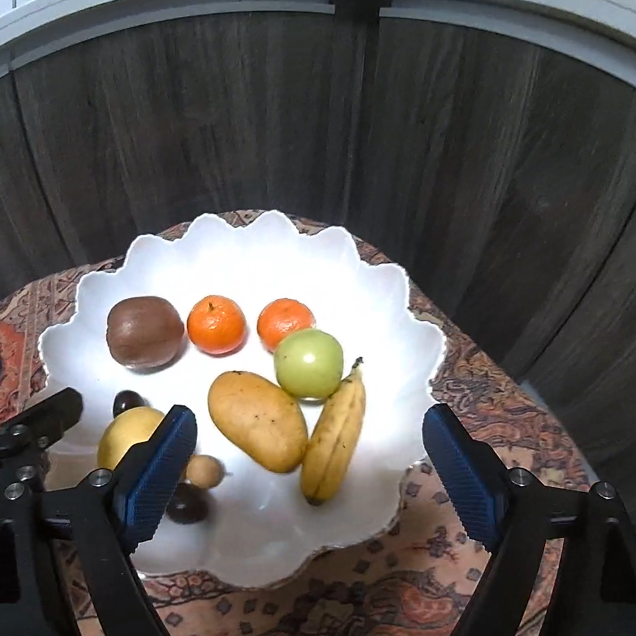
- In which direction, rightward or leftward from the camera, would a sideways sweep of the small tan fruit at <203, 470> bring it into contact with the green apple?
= rightward
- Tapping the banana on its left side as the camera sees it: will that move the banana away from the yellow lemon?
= yes
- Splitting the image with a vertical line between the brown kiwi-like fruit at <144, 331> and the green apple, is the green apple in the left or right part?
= right
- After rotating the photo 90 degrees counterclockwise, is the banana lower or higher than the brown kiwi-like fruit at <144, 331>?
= higher
